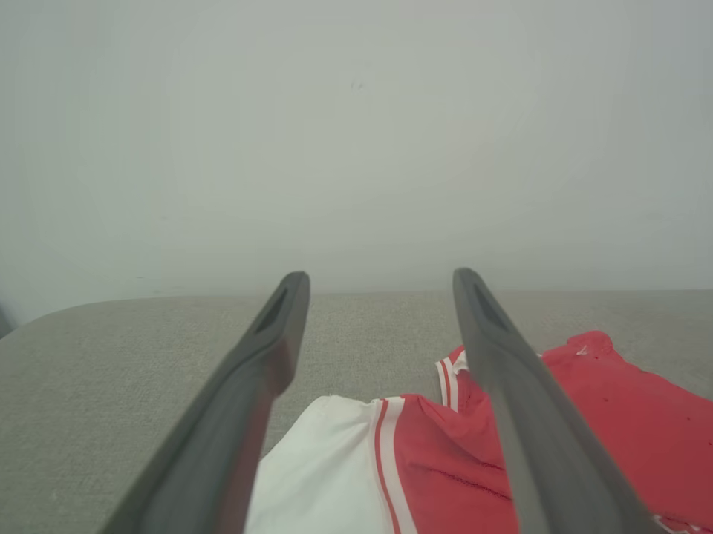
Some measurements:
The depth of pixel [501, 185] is 59 centimetres.
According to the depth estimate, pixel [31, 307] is 69 centimetres from the camera.
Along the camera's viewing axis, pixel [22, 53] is 51 centimetres out.
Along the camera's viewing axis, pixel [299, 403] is 30 centimetres out.
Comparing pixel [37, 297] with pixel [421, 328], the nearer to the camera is pixel [421, 328].
